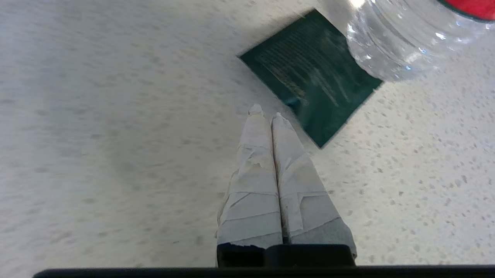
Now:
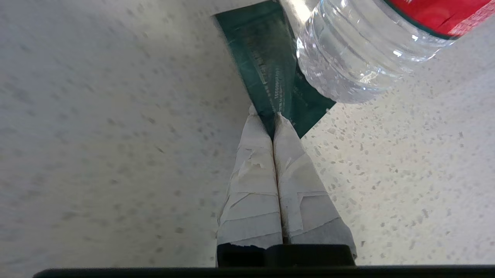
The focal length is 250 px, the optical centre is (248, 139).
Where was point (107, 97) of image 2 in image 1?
[208, 64]
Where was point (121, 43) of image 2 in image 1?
[216, 24]
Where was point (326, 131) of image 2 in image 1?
[376, 100]
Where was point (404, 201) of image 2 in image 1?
[444, 166]
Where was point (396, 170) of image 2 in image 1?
[439, 139]
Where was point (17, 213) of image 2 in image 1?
[157, 136]
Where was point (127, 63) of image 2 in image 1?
[221, 39]
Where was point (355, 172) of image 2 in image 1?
[399, 136]
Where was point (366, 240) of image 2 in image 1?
[404, 191]
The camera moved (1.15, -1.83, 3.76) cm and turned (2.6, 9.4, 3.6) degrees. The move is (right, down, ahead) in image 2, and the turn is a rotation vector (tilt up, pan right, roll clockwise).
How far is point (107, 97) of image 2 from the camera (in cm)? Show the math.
Match in image 1: (208, 64)
Lens distortion: small
Corrected for the turn = (208, 64) rotated by (-2.6, -9.4, -3.6) degrees = (161, 77)
Parallax in x = 161 - 107 = 54 px
Pixels from centre = 161 - 248 = -87 px
Depth = (focal length * move right - pixels from centre * move ahead) / parallax = (250 * 1.15 - (-87) * 3.76) / 54 = (287.5 - (-327.12)) / 54 = 614.62 / 54 = 11.4 cm
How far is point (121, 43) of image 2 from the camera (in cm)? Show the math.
Match in image 1: (216, 24)
Lens distortion: small
Corrected for the turn = (216, 24) rotated by (-2.6, -9.4, -3.6) degrees = (167, 37)
Parallax in x = 167 - 121 = 46 px
Pixels from centre = 167 - 248 = -81 px
Depth = (focal length * move right - pixels from centre * move ahead) / parallax = (250 * 1.15 - (-81) * 3.76) / 46 = (287.5 - (-304.56)) / 46 = 592.06 / 46 = 12.9 cm
